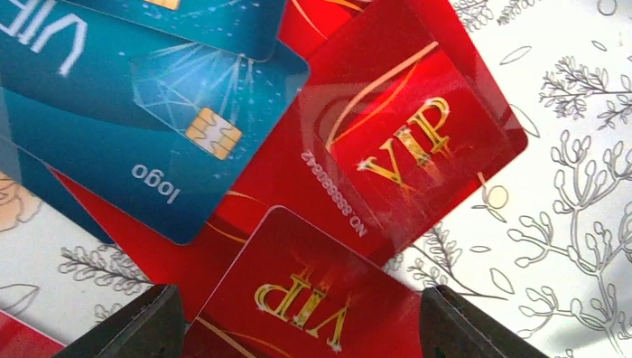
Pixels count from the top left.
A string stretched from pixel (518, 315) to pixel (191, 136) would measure 4 inches.
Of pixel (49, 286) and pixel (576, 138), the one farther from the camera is pixel (576, 138).
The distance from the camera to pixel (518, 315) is 5 inches.
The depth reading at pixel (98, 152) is 3 inches.
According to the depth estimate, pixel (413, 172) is 4 inches from the camera.
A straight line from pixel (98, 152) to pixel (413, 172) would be 3 inches long.
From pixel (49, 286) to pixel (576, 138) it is 6 inches.
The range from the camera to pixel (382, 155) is 4 inches.
